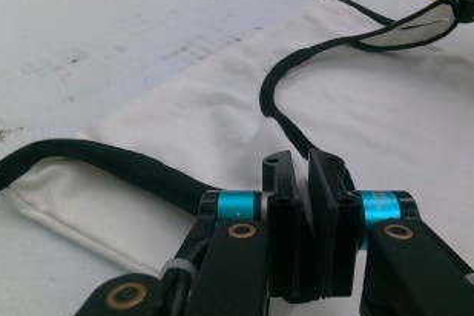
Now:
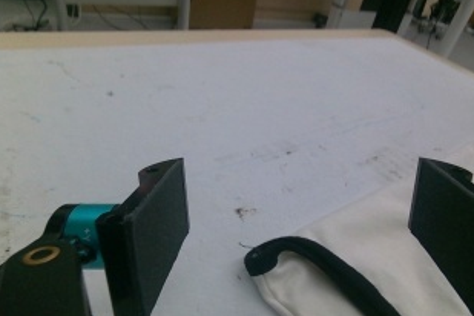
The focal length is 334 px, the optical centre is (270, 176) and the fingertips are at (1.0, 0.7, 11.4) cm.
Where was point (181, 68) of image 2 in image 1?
out of view
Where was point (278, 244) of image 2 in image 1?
[29, 151]
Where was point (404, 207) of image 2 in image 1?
[201, 86]
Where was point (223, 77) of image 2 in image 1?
out of view
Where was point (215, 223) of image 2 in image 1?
out of view
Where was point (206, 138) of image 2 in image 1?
out of view
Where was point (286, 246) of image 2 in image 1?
[39, 152]
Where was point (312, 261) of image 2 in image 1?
[81, 160]
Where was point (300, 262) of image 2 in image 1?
[65, 165]
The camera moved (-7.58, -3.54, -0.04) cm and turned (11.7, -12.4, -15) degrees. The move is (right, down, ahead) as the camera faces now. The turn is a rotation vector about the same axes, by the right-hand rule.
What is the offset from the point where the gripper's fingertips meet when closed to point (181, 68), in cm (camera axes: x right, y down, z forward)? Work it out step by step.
In image 1: out of view, so can't triangulate
Depth ≈ 32.9 cm
Right of the camera = (x - centre x) × depth / focal length = (181 - 270) × 32.9 / 334 = -8.8 cm
Down from the camera = (y - centre y) × depth / focal length = (68 - 176) × 32.9 / 334 = -10.6 cm
From the fingertips = (right, down, depth) - fingertips = (-8.8, -10.6, 32.9) - (1.0, 0.7, 11.4) = (-9.8, -11.3, 21.5) cm
Between the fingers? no
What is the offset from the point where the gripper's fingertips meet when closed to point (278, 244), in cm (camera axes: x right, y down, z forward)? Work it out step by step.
In image 1: (29, 151)
Lens distortion: small
Corrected for the turn = (29, 151) rotated by (-11.7, 12.4, 15) degrees = (131, 172)
Disparity in x = 131 - 278 = -147 px
Pixels from centre = 131 - 270 = -139 px
Depth = (focal length × move right - pixels from centre × move ahead) / disparity = (334 × (-7.58) - (-139) × (-0.04)) / (-147) = (-2531.72 - 5.56) / (-147) = -2537.28 / (-147) = 17.3 cm
Right of the camera = (x - centre x) × depth / focal length = (278 - 270) × 17.3 / 334 = 0.4 cm
Down from the camera = (y - centre y) × depth / focal length = (244 - 176) × 17.3 / 334 = 3.5 cm
From the fingertips = (right, down, depth) - fingertips = (0.4, 3.5, 17.3) - (1.0, 0.7, 11.4) = (-0.6, 2.8, 5.9) cm
Between the fingers? no
